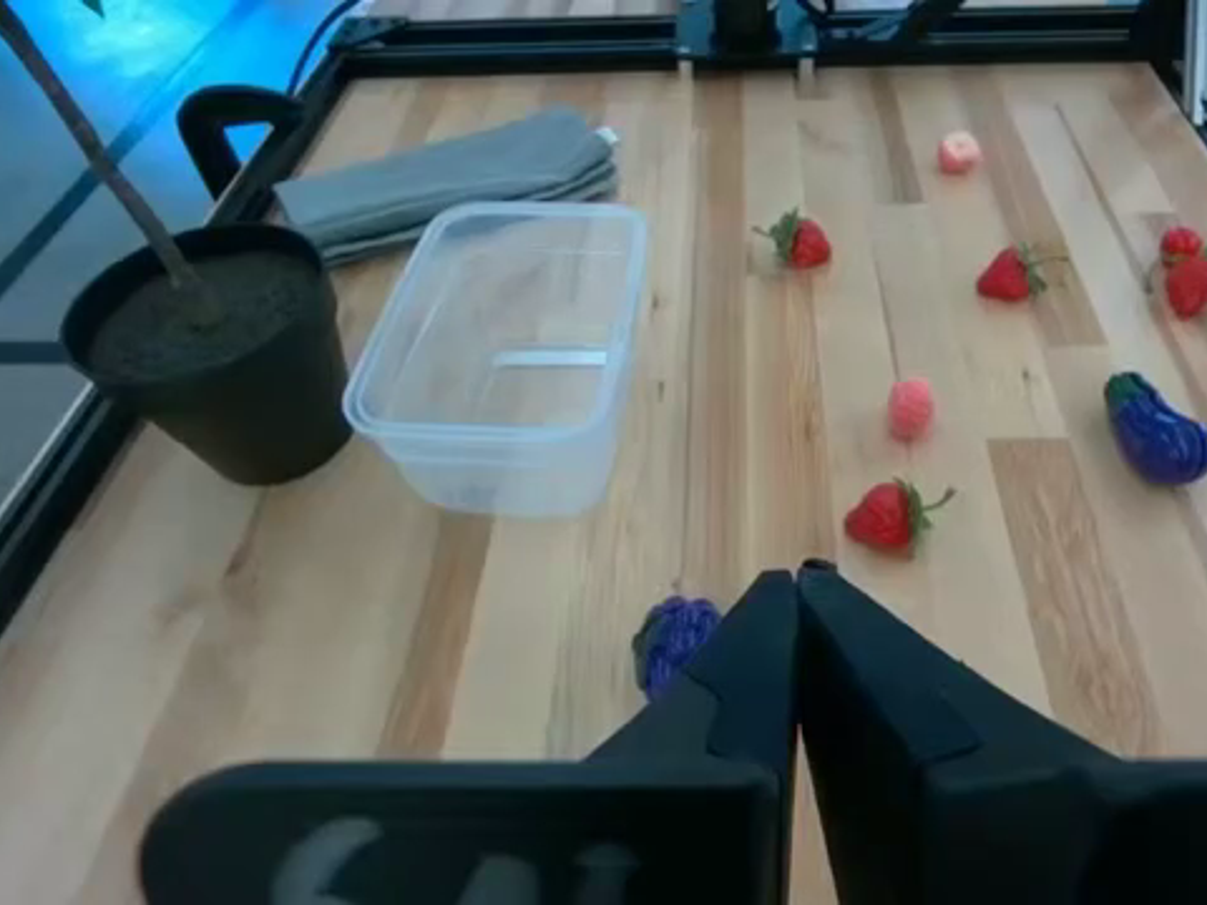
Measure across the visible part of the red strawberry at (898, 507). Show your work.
Actual size: about 3.3 cm
Edges: (890, 548), (903, 482)
Size in pixels = sqrt((903 - 890)^2 + (548 - 482)^2) = 67 px
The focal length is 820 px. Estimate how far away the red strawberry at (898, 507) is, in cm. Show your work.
Distance from the camera = focal length * actual size / size in pixels = 820 * 3.3 / 67 = 40.4 cm
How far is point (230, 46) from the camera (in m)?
2.748
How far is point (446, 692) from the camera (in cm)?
36.3
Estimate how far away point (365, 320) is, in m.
0.527
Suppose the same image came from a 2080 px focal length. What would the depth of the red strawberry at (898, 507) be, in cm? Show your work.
Distance from the camera = focal length * actual size / size in pixels = 2080 * 3.3 / 67 = 102.4 cm
